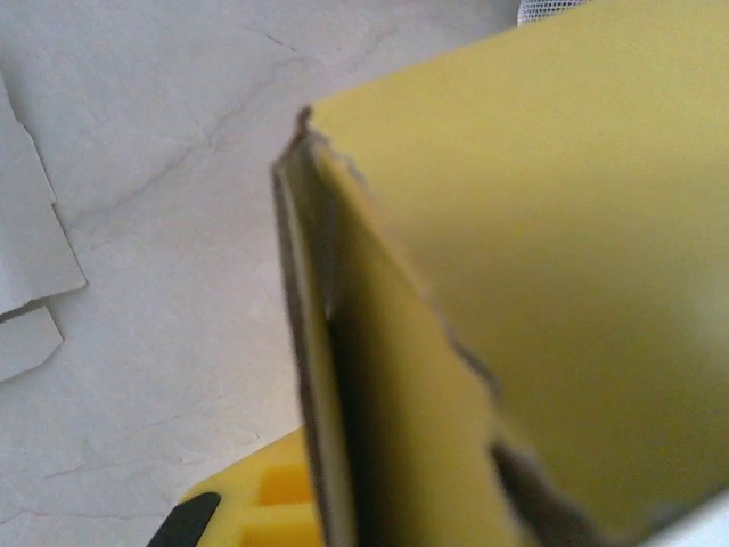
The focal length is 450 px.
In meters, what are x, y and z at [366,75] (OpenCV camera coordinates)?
(0.005, -0.110, 0.246)

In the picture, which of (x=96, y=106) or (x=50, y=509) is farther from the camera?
(x=96, y=106)

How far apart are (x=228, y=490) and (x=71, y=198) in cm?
20.1

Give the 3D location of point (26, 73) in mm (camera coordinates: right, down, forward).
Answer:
(-162, -98, 216)

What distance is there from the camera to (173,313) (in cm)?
21.7

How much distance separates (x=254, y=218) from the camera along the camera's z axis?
8.99 inches

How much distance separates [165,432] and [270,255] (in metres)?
0.098

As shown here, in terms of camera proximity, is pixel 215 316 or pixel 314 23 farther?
pixel 314 23

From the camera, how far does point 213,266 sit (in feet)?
0.731

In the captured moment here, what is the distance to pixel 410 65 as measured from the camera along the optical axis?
0.250m

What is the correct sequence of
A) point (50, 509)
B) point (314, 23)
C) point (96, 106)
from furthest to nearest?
point (314, 23) → point (96, 106) → point (50, 509)

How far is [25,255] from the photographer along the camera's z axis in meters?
0.190

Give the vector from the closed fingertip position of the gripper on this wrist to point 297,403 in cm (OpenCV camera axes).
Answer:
(-3.1, 2.9, 12.9)

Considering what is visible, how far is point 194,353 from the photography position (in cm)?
21.7

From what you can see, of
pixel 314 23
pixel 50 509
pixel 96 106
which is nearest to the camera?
pixel 50 509

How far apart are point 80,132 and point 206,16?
89 mm

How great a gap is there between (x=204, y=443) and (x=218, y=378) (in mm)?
31

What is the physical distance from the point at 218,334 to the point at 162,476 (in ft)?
0.232

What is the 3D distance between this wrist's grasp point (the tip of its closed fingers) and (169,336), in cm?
15.4

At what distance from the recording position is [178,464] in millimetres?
211

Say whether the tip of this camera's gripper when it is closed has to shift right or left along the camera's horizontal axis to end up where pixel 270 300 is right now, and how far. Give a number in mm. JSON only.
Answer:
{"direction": "left", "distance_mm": 45}

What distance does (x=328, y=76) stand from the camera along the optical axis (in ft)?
0.797

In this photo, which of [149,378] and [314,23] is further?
[314,23]

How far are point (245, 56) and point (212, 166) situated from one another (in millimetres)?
63

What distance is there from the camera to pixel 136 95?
224 mm

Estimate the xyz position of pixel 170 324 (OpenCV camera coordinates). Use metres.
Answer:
(-0.091, 0.024, 0.216)

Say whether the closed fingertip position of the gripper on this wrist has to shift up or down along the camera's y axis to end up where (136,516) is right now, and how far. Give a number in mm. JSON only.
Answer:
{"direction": "down", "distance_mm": 77}
